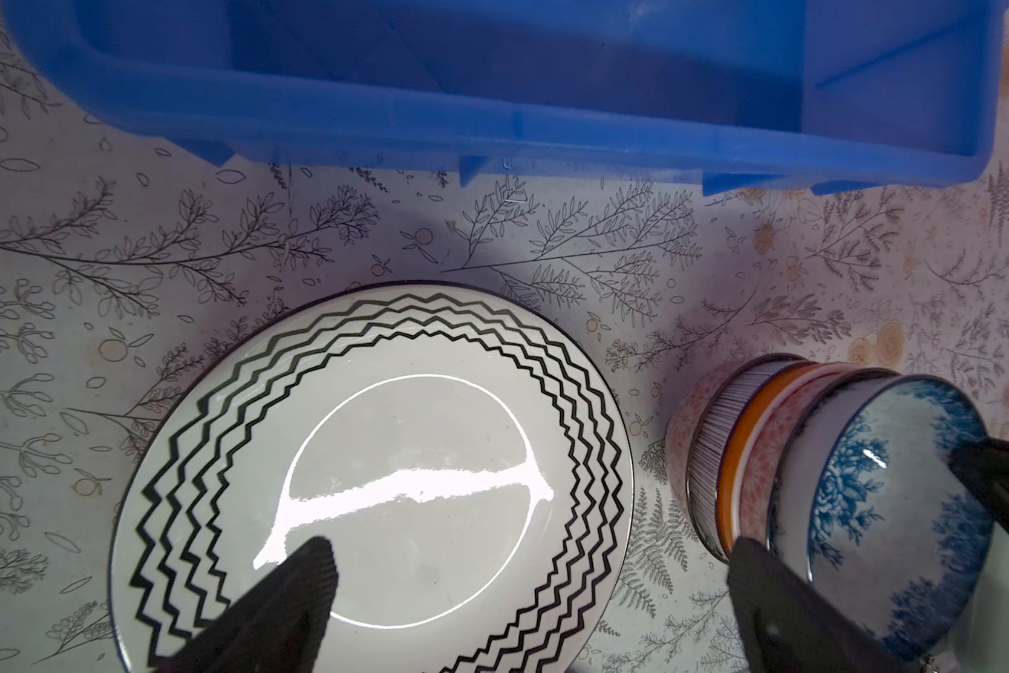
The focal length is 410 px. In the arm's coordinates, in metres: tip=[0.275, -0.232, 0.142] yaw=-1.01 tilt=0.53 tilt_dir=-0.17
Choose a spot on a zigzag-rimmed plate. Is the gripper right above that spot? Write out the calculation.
Zigzag-rimmed plate: at (408, 424)
Spot straight below the gripper: (445, 418)
Offset right in the image: about -0.017 m
Offset up in the image: about -0.001 m
Image right, in the arm's axes = (cos(yaw), sin(yaw)) = (cos(-1.01), sin(-1.01)) = (0.532, -0.847)
Image up, in the arm's axes = (-sin(yaw), cos(yaw)) = (0.847, 0.532)
Move = offset right * image right + offset up * image up = -0.017 * (0.532, -0.847) + (-0.001) * (0.847, 0.532) = (-0.010, 0.014) m
New position = tip + move = (0.275, -0.232) + (-0.010, 0.014) = (0.265, -0.218) m
Length of the move = sqrt((-0.010)^2 + 0.014^2) = 0.017 m
Lined up (within 0.02 m)? 0.017 < 0.02, so yes
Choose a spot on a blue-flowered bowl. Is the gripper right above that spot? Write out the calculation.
Blue-flowered bowl: at (899, 528)
Spot straight below the gripper: (445, 418)
Offset right in the image: about 0.218 m
Offset up in the image: about -0.055 m
Image right, in the arm's axes = (cos(yaw), sin(yaw)) = (cos(-1.01), sin(-1.01)) = (0.532, -0.847)
Image up, in the arm's axes = (-sin(yaw), cos(yaw)) = (0.847, 0.532)
Move = offset right * image right + offset up * image up = 0.218 * (0.532, -0.847) + (-0.055) * (0.847, 0.532) = (0.069, -0.214) m
New position = tip + move = (0.275, -0.232) + (0.069, -0.214) = (0.344, -0.446) m
Length of the move = sqrt(0.069^2 + (-0.214)^2) = 0.225 m
Lined up (within 0.02 m)? 0.225 >= 0.02, so no
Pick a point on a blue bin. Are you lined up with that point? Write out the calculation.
Blue bin: at (775, 66)
Spot straight below the gripper: (445, 418)
Offset right in the image: about 0.220 m
Offset up in the image: about 0.196 m
Image right, in the arm's axes = (cos(yaw), sin(yaw)) = (cos(-1.01), sin(-1.01)) = (0.532, -0.847)
Image up, in the arm's axes = (-sin(yaw), cos(yaw)) = (0.847, 0.532)
Move = offset right * image right + offset up * image up = 0.220 * (0.532, -0.847) + 0.196 * (0.847, 0.532) = (0.283, -0.082) m
New position = tip + move = (0.275, -0.232) + (0.283, -0.082) = (0.558, -0.314) m
Length of the move = sqrt(0.283^2 + (-0.082)^2) = 0.295 m
Lined up (within 0.02 m)? 0.295 >= 0.02, so no
